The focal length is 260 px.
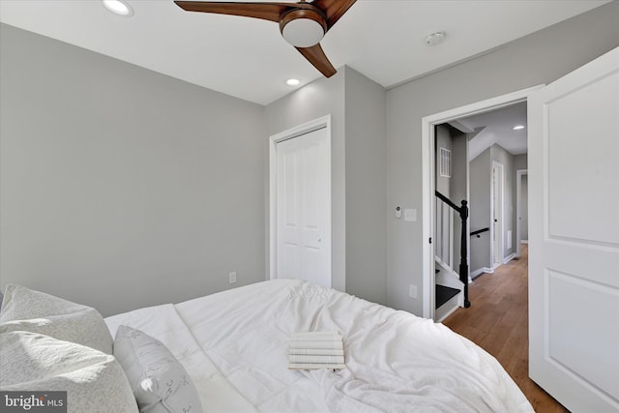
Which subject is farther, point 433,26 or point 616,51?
point 433,26

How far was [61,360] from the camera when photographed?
0.60 meters

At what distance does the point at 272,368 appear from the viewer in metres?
1.00

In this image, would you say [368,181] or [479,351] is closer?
[479,351]

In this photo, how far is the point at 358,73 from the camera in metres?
2.41

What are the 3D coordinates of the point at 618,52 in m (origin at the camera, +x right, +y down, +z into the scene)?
(1.58, -0.79, 1.31)

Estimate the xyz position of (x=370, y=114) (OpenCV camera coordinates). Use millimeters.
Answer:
(612, -915, 2547)

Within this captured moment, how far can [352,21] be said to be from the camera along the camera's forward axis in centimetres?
175

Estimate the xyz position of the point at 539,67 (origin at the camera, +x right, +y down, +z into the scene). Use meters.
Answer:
(1.65, -1.00, 1.84)

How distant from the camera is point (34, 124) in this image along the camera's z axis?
186 cm

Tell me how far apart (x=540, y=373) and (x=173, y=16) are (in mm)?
3459

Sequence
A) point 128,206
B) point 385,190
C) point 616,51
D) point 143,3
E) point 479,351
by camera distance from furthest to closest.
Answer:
point 385,190 > point 128,206 > point 143,3 > point 616,51 > point 479,351

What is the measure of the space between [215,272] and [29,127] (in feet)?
6.13

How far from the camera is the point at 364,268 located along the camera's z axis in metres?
2.45

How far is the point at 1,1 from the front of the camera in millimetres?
1584

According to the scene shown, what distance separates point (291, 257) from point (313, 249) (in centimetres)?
39

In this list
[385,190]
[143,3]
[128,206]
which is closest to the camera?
[143,3]

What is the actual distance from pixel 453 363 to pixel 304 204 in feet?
6.51

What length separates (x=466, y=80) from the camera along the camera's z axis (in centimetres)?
220

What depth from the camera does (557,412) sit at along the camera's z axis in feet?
5.13

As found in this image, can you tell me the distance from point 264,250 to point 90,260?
1.66 metres

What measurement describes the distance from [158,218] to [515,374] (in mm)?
3212

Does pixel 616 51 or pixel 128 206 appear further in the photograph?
pixel 128 206
